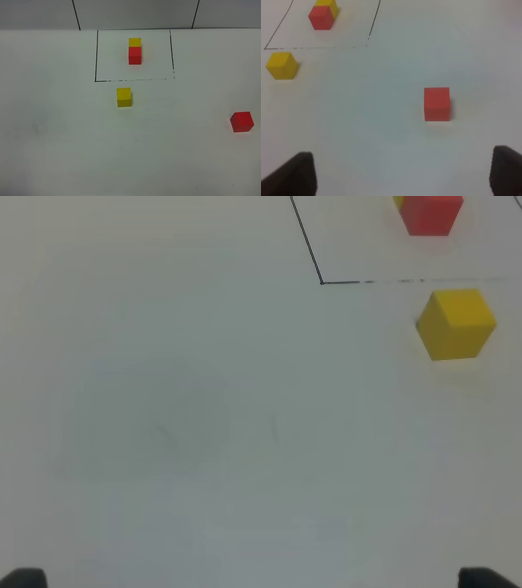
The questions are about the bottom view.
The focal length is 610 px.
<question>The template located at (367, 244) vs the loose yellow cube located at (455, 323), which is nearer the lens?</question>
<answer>The loose yellow cube</answer>
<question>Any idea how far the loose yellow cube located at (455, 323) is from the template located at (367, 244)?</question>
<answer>14.7 cm</answer>
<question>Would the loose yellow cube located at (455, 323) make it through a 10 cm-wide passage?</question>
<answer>Yes</answer>
